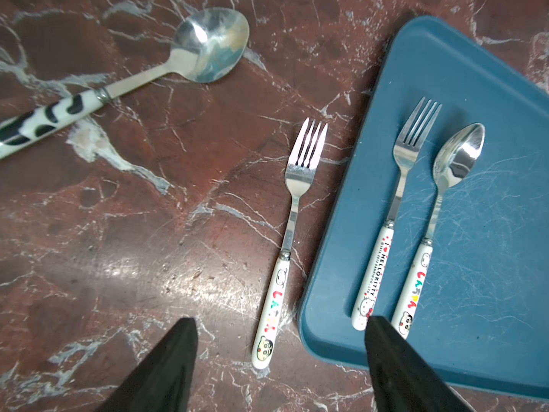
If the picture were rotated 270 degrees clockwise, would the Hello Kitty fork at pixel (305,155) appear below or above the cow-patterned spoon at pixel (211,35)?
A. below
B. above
B
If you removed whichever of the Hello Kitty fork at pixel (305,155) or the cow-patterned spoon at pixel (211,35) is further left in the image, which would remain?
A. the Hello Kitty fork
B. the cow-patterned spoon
A
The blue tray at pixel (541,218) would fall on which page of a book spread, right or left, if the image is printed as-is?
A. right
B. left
A
